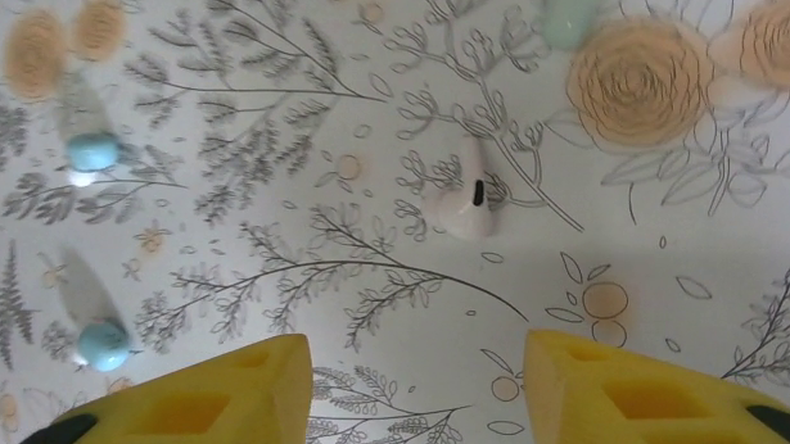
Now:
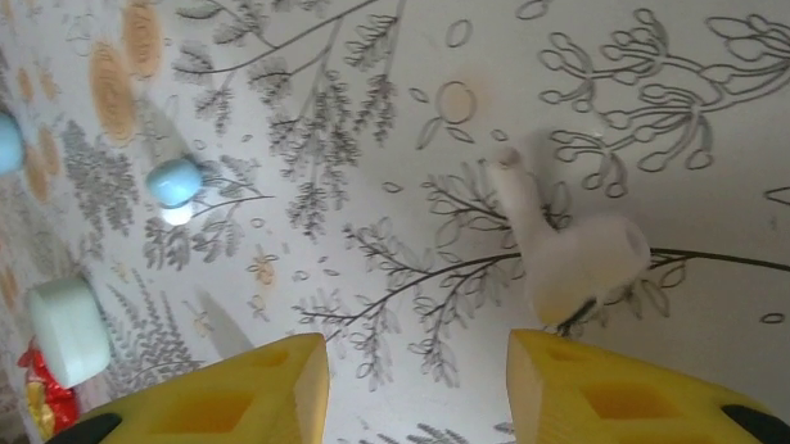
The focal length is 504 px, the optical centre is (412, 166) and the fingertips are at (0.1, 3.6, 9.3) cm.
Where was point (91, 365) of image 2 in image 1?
out of view
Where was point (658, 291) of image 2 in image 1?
[425, 294]
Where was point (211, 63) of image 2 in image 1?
[167, 76]
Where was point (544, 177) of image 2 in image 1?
[385, 222]
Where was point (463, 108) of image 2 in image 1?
[351, 172]
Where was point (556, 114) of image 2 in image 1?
[401, 191]
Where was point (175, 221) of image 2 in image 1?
[75, 182]
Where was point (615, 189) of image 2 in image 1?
[419, 237]
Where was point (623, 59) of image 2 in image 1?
[440, 175]
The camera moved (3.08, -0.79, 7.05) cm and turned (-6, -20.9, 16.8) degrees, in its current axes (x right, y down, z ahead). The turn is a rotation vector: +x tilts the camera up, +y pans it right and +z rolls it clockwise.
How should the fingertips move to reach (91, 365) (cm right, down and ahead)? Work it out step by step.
Same point in image 1: out of view, so can't triangulate
Depth ~ 27.3 cm
Right of the camera ~ -17.6 cm
Down from the camera ~ 10.9 cm
Offset = (right, down, depth) - fingertips = (-17.6, 10.9, 27.3) - (0.1, 3.6, 9.3) = (-17.7, 7.3, 18.0) cm
Between the fingers? no
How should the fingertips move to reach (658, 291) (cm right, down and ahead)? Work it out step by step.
Same point in image 1: (425, 294)
Lens distortion: small
With the camera's turn undone = (425, 294) rotated by (6, 20.9, -16.8) degrees = (647, 210)
Shift in y = 210 - 291 = -81 px
Pixels from centre = 210 - 166 = 44 px
Depth = (focal length * move down - pixels from centre * move ahead) / shift = (504 * (-0.79) - 44 * 7.05) / (-81) = (-398.16 - 310.2) / (-81) = -708.36 / (-81) = 8.7 cm
Right of the camera = (x - centre x) * depth / focal length = (658 - 412) * 8.7 / 504 = 4.2 cm
Down from the camera = (y - centre y) * depth / focal length = (291 - 166) * 8.7 / 504 = 2.2 cm
Offset = (right, down, depth) - fingertips = (4.2, 2.2, 8.7) - (0.1, 3.6, 9.3) = (4.1, -1.4, -0.6) cm
Between the fingers? maybe
